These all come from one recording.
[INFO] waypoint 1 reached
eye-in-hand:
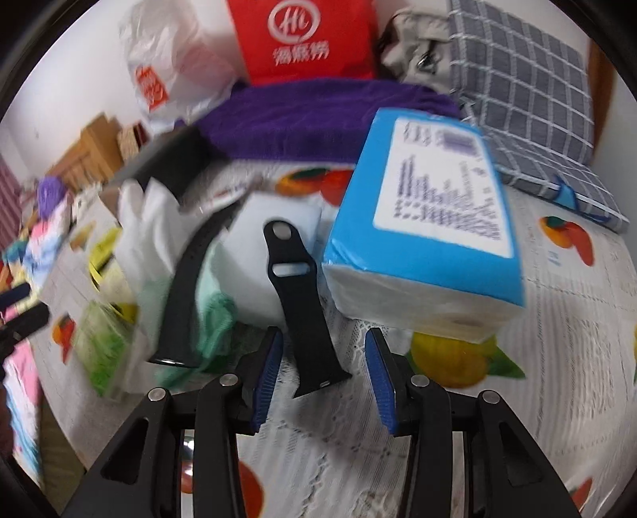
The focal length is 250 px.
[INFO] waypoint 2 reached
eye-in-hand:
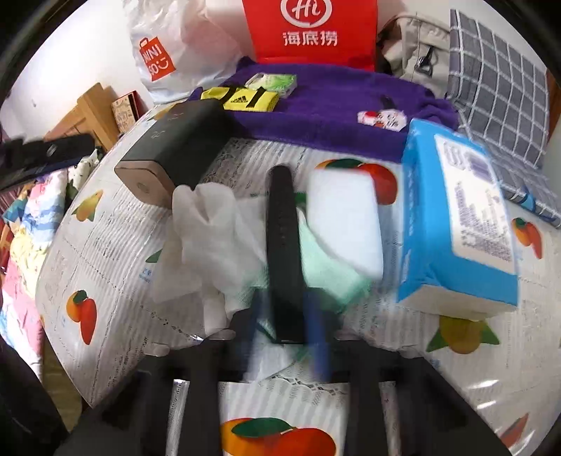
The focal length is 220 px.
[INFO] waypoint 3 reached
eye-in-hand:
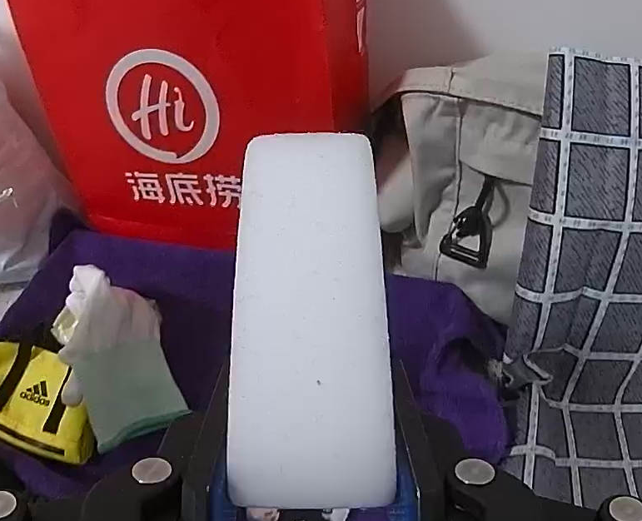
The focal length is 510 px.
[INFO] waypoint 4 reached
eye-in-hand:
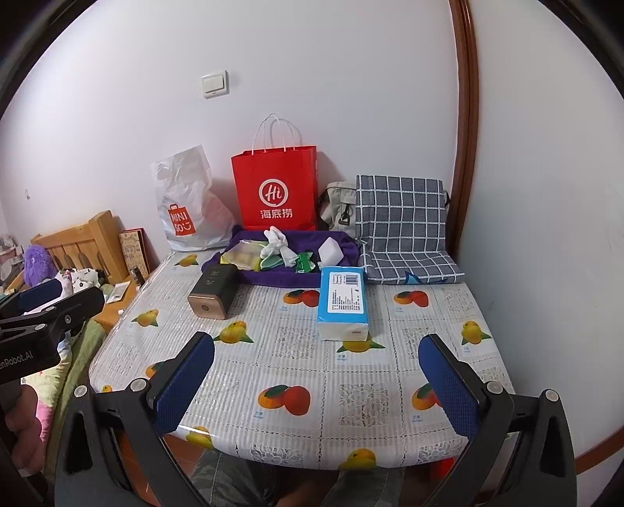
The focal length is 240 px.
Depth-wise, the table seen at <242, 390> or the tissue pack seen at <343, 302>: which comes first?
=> table
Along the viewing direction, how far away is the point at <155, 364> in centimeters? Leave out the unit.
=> 37.9
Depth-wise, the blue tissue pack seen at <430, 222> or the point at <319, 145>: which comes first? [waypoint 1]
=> blue tissue pack seen at <430, 222>
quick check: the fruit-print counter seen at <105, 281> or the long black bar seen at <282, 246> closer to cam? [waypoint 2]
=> long black bar
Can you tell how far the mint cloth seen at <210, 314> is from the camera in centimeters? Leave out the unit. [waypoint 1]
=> 10.0
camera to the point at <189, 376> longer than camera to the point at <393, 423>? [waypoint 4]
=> no
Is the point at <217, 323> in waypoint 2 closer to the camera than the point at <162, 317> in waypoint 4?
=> yes
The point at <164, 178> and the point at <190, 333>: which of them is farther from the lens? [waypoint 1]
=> point at <164, 178>
